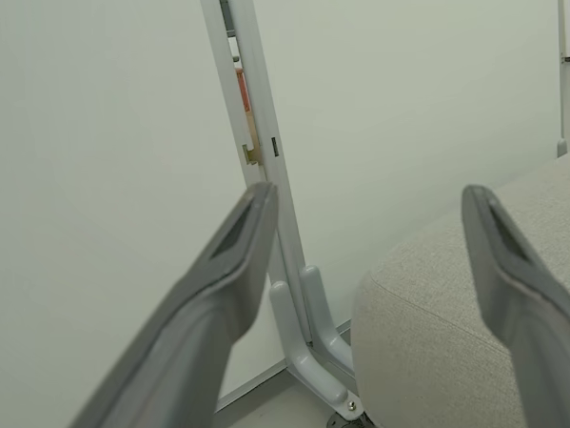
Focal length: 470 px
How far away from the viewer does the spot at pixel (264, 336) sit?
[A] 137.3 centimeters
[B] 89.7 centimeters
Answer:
B
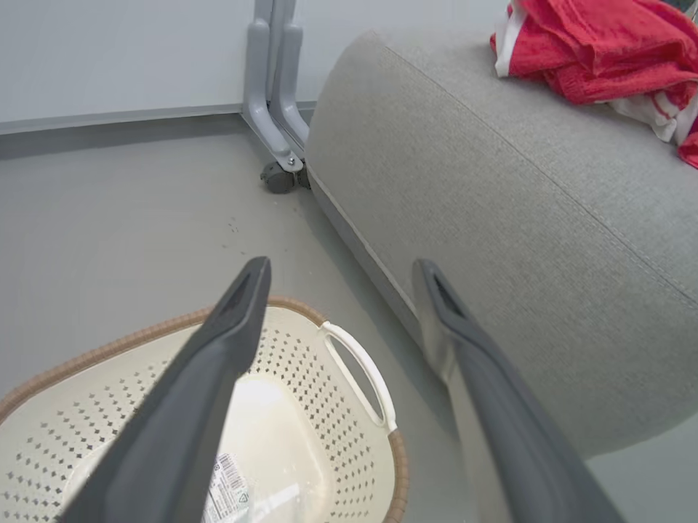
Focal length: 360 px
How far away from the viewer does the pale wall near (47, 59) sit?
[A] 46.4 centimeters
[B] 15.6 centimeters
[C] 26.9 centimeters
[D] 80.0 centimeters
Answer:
A
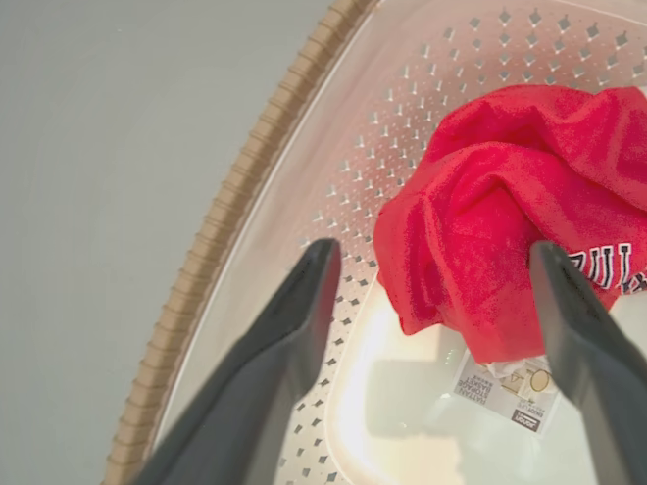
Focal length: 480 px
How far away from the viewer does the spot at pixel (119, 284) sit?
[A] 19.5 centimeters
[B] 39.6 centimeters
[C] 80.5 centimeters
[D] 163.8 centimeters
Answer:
B
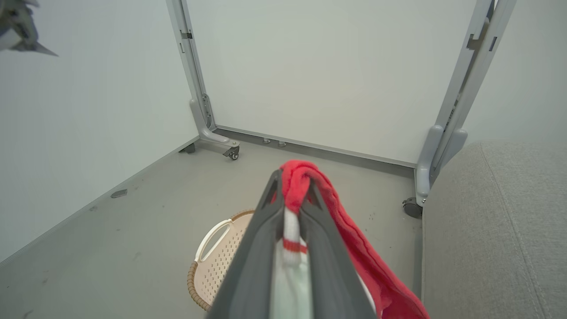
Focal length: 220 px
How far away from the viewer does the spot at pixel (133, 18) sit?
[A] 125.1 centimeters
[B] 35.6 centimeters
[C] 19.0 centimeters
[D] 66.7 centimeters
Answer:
D
